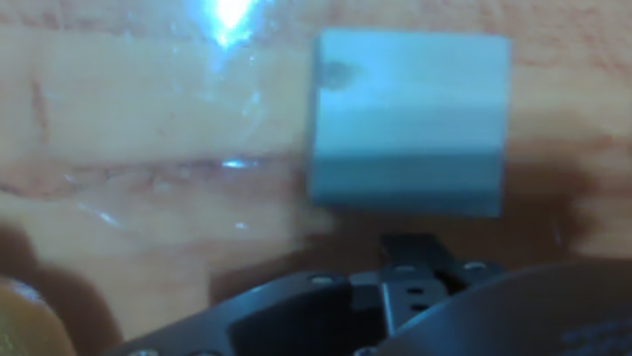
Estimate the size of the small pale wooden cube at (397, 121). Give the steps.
Physical size ≈ 6.2 cm
Edges: (315, 117), (505, 127)
Size in the image = √((505 - 315)² + (127 - 117)²) = 190 px
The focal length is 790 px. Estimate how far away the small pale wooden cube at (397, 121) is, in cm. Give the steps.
Distance = focal length · physical size / size in the image = 790 · 6.2 / 190 = 25.8 cm
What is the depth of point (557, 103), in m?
0.26
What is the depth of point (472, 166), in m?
0.26
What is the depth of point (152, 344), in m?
0.11
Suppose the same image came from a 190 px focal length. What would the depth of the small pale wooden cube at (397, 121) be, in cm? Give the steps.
Distance = focal length · physical size / size in the image = 190 · 6.2 / 190 = 6.2 cm
